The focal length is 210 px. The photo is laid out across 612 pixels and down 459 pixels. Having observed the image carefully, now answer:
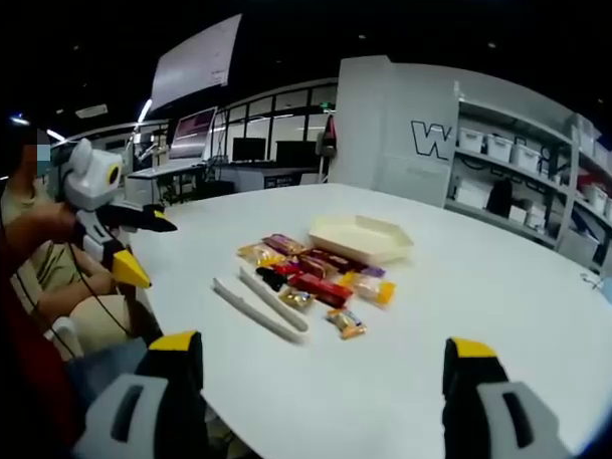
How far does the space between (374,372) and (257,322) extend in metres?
0.128

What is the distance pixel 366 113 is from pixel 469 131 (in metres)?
1.365

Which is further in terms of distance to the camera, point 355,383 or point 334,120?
point 334,120

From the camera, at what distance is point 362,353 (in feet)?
0.561

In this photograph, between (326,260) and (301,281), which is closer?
(301,281)

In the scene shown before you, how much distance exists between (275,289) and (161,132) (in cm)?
639.4

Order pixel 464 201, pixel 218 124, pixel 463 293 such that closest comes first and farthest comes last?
1. pixel 463 293
2. pixel 464 201
3. pixel 218 124

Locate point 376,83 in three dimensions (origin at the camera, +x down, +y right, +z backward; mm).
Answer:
(-1979, 891, -2216)

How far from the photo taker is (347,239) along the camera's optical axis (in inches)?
16.77

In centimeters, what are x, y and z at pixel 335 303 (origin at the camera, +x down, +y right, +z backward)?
(8.6, 3.3, -23.3)

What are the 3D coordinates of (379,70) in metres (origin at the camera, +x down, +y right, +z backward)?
(-2.186, 0.934, -2.131)

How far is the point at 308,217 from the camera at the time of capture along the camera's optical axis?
57.9 cm

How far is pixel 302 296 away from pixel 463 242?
52.8cm

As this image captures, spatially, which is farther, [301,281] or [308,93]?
[308,93]

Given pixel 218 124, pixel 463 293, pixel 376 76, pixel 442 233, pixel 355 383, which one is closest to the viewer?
pixel 355 383

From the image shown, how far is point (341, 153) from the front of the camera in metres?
2.703

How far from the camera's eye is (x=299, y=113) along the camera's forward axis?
143.14 inches

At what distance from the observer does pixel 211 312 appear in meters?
0.209

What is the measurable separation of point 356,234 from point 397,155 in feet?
8.107

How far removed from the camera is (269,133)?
411.1 centimetres

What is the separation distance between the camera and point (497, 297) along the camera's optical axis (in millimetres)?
237

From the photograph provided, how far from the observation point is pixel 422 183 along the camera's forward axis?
1064 millimetres

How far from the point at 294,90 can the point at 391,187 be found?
352.7 cm
